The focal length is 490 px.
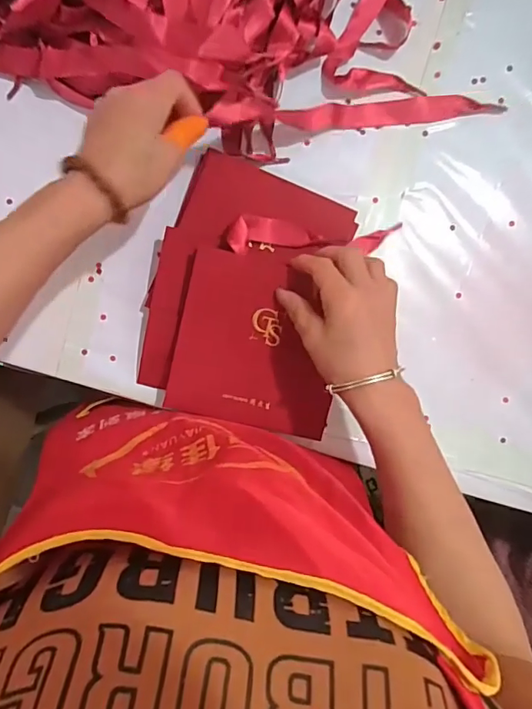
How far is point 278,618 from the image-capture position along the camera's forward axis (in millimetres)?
173

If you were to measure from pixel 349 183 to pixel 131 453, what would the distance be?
0.978ft

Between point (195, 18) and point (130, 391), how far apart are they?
302 millimetres

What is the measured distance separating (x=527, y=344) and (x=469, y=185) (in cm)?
15.6

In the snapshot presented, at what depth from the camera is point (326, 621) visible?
176 millimetres

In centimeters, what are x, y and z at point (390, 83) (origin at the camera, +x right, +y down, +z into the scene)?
(11.1, -24.0, 43.6)

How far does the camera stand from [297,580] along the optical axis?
0.185 m

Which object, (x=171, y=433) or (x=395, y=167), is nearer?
(x=171, y=433)

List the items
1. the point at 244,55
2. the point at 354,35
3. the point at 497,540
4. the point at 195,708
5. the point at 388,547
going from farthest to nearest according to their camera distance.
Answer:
the point at 497,540
the point at 354,35
the point at 244,55
the point at 388,547
the point at 195,708

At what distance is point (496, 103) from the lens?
0.444 metres

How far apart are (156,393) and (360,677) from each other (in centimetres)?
31.5

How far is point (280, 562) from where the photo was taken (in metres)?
0.190

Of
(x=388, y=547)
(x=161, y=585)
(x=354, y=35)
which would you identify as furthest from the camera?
(x=354, y=35)

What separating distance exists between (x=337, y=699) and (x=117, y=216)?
28.8cm

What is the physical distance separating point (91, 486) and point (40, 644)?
0.449ft

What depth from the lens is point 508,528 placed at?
678mm

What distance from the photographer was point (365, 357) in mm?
344

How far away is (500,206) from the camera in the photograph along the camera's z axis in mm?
453

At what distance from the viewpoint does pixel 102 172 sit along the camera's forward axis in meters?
0.305

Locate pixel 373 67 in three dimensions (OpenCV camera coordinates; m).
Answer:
(0.095, -0.255, 0.437)

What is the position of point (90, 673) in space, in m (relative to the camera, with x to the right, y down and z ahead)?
(-0.051, 0.093, 0.144)

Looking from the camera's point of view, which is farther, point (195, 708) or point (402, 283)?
point (402, 283)

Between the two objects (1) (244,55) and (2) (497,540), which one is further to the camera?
(2) (497,540)
